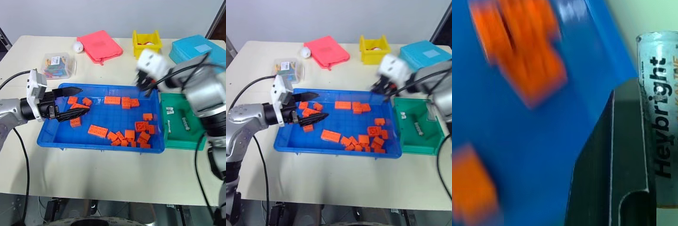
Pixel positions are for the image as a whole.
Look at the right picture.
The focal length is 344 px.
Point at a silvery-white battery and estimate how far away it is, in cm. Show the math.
Location: (664, 114)
Opposite edges: (660, 32), (668, 208)
Apparent size = sqrt((668 - 660)**2 + (208 - 32)**2) = 176 px
True size ~ 4.4 cm
Depth = focal length * true size / apparent size = 344 * 4.4 / 176 = 8.6 cm
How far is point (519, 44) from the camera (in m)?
0.206
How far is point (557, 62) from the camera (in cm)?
21.5
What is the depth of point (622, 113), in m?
0.074
